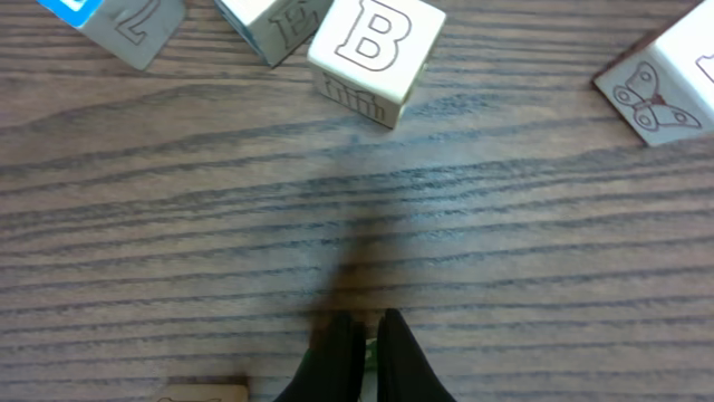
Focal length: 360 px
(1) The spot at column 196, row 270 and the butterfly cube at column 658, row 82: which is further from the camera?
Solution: the spot at column 196, row 270
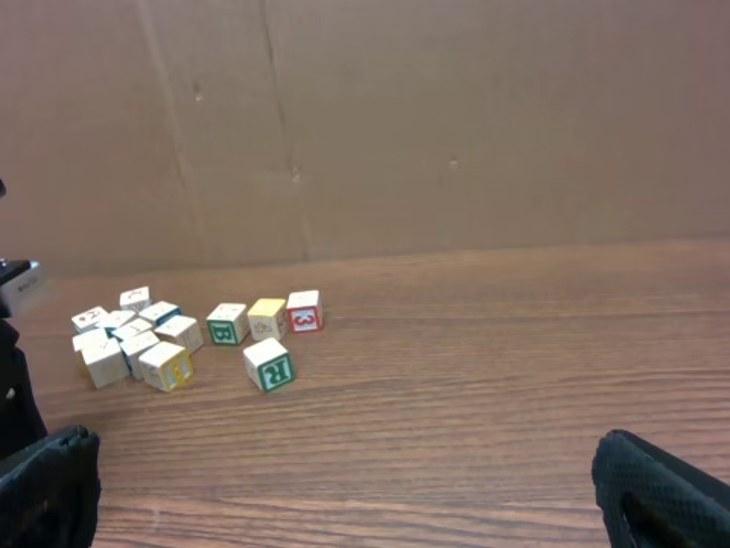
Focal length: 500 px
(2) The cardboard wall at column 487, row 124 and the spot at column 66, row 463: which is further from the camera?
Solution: the cardboard wall at column 487, row 124
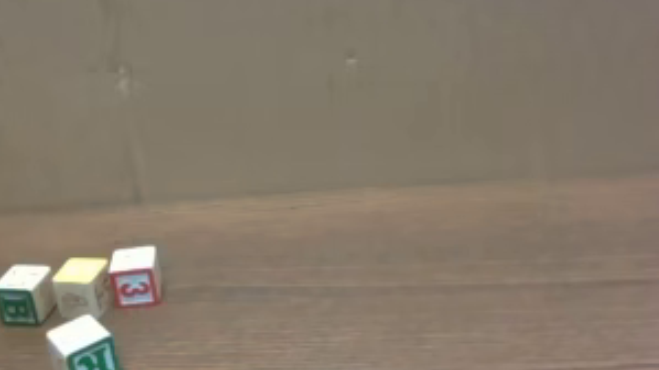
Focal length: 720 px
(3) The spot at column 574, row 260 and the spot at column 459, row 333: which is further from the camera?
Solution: the spot at column 574, row 260
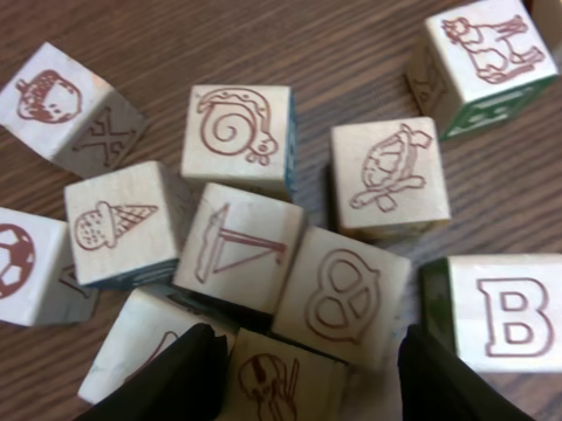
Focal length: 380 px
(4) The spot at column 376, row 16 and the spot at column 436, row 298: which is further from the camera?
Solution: the spot at column 376, row 16
